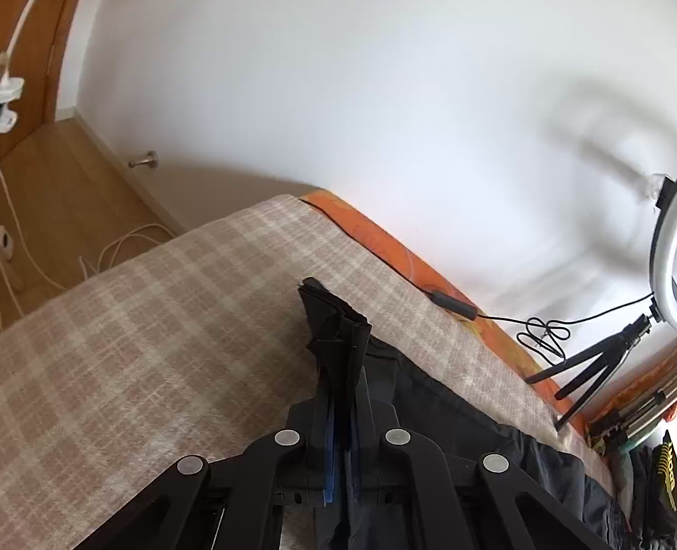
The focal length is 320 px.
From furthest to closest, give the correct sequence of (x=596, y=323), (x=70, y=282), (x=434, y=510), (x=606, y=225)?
(x=70, y=282)
(x=596, y=323)
(x=606, y=225)
(x=434, y=510)

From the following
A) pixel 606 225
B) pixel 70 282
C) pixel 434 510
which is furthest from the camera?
pixel 70 282

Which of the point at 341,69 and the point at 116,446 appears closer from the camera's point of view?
the point at 116,446

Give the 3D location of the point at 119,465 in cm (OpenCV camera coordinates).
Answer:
(-12.8, 10.8, 12.4)

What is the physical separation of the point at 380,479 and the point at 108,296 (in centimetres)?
23.2

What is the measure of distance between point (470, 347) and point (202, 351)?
11.97 inches

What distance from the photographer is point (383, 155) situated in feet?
1.426

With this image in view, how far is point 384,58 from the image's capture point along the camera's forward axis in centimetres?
36.7

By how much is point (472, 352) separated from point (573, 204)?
247 mm

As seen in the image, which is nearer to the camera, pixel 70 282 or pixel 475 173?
pixel 475 173

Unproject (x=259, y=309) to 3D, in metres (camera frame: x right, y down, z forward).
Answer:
(-0.066, 0.029, 0.257)

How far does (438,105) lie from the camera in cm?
36.6

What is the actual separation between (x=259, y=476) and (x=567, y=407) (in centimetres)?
56.4

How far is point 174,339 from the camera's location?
20.2 centimetres

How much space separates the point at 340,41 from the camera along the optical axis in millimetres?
379

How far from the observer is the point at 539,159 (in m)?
0.332

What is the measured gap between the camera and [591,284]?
352mm

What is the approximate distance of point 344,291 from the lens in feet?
1.063

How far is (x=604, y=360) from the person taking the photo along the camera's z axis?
30.6 centimetres

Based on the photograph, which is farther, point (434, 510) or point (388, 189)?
point (388, 189)

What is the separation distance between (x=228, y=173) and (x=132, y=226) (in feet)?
1.121

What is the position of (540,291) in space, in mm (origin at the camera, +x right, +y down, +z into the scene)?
(300, 21, 400)

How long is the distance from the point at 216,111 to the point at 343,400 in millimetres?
622
